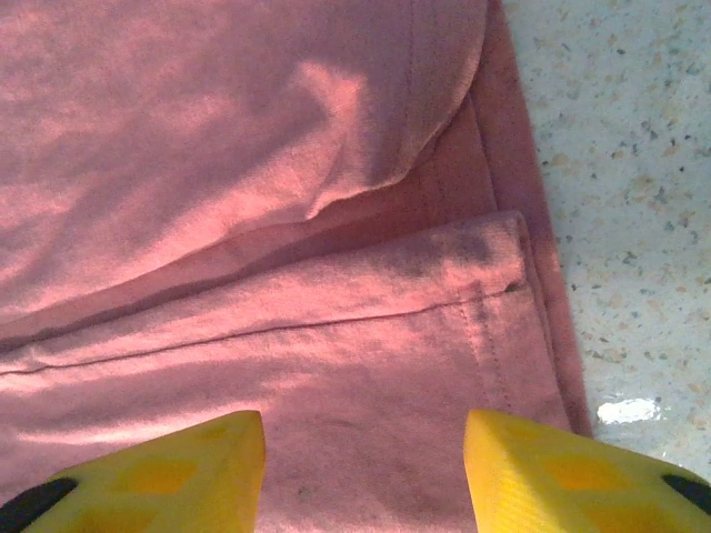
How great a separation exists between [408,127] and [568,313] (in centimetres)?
7.1

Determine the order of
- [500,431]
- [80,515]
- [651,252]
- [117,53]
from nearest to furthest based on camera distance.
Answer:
[80,515]
[500,431]
[651,252]
[117,53]

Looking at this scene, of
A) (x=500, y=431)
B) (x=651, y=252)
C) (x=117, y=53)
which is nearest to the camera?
(x=500, y=431)

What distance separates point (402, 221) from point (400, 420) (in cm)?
6.7

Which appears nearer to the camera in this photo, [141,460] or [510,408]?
[141,460]

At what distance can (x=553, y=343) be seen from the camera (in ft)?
0.423

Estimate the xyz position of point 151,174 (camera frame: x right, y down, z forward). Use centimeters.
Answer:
(-7.3, -3.4, 15.3)

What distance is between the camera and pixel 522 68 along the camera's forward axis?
0.385 feet

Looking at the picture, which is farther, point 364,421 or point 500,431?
point 364,421

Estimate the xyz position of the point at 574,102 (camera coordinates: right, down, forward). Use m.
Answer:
(0.058, -0.045, 0.115)

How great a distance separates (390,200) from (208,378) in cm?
9.9

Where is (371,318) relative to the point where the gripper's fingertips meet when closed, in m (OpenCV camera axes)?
(0.003, -0.020, 0.045)

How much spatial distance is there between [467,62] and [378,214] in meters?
0.049

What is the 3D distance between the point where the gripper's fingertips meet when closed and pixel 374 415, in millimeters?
59

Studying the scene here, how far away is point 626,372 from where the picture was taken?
0.124 metres

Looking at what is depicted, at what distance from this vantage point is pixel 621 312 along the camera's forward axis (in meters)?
0.121

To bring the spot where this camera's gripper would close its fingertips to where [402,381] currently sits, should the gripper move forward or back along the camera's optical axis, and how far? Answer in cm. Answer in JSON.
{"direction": "forward", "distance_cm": 5.2}

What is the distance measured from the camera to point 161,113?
0.150 m

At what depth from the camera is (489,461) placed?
7.7 centimetres

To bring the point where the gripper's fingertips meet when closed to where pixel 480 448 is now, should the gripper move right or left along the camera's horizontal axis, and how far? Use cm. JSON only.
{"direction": "right", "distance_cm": 2.2}

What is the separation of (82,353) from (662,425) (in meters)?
0.211

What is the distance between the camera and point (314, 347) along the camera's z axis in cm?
14.8

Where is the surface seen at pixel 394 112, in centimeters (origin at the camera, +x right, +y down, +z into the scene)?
(0.9, -3.8, 10.5)

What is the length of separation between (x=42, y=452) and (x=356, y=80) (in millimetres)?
224

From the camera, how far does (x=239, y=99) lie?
0.141 metres

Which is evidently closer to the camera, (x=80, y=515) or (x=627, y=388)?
(x=80, y=515)

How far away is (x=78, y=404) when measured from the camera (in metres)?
0.192
